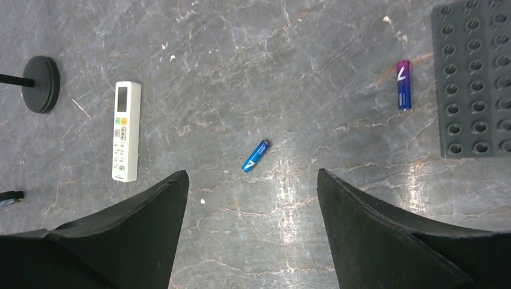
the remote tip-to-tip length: 5.9 inches.
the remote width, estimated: 1.4 inches.
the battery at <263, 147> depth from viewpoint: 11.5 inches.
